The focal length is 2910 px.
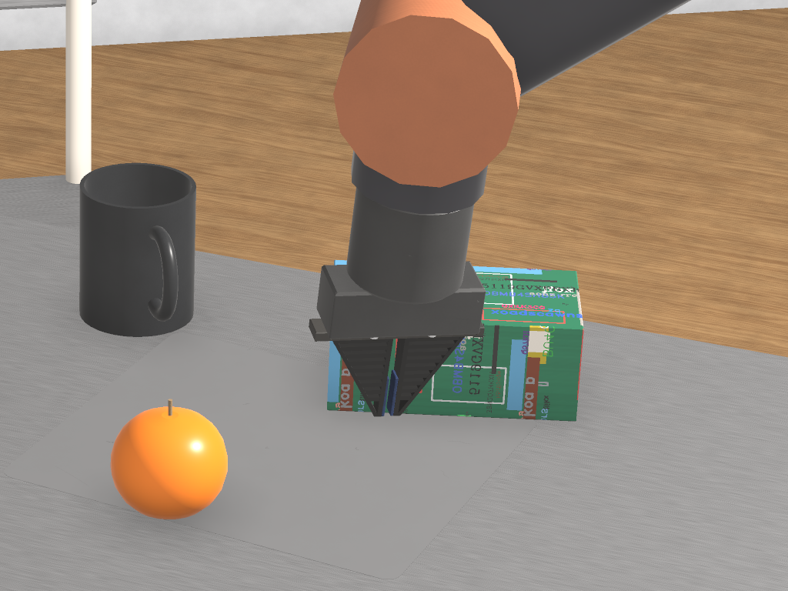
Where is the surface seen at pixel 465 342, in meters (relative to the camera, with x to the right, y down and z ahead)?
(0.046, 0.030, 1.859)

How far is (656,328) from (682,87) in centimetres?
95.1

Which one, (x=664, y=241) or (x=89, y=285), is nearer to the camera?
(x=89, y=285)

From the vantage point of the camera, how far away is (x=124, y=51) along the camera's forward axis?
16.102 ft

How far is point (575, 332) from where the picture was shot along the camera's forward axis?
6.086 feet

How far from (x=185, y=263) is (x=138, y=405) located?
130 millimetres

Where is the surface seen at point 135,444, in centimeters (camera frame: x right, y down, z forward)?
(-15.2, 8.8, 171.2)

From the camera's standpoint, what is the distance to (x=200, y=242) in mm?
4219

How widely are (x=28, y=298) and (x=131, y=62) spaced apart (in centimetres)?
288.6

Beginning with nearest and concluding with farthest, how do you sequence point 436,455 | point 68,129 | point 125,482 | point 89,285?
1. point 125,482
2. point 436,455
3. point 89,285
4. point 68,129

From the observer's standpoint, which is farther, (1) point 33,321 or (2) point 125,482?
(1) point 33,321

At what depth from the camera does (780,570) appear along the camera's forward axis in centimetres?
172.3

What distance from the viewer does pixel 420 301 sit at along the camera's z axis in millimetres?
1604

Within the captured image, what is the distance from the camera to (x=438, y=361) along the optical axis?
1.66 meters

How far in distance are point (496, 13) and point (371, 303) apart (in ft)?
0.63

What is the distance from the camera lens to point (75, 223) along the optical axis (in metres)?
3.13

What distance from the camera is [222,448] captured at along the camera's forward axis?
5.679ft
